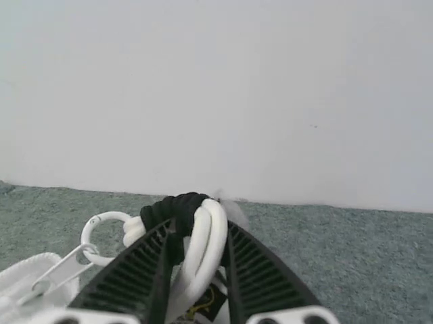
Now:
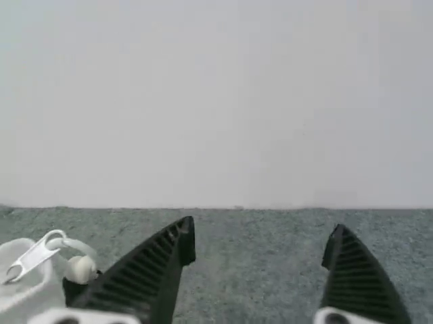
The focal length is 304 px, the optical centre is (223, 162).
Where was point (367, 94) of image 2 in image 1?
[386, 93]
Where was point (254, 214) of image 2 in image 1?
[257, 207]
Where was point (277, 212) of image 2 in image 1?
[281, 207]
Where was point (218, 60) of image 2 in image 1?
[231, 47]
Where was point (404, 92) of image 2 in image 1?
[425, 93]
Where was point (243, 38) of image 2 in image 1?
[260, 26]
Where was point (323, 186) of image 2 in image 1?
[330, 184]
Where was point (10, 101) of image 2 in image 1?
[14, 78]
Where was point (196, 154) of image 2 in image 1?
[203, 143]
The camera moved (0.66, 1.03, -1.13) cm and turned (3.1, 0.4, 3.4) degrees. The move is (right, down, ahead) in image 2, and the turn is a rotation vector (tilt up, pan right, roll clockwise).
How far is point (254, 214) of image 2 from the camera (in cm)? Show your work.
Match in image 1: (257, 207)
Lens distortion: small
Corrected for the turn = (257, 207) rotated by (-3.1, -0.4, -3.4) degrees = (258, 222)
Disparity in y = 222 - 214 = 8 px, too small to triangulate
Depth: about 46.1 cm
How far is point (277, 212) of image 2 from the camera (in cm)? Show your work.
Match in image 1: (281, 207)
Lens distortion: small
Corrected for the turn = (281, 207) rotated by (-3.1, -0.4, -3.4) degrees = (282, 220)
Disparity in y = 220 - 212 = 8 px, too small to triangulate
Depth: about 46.1 cm
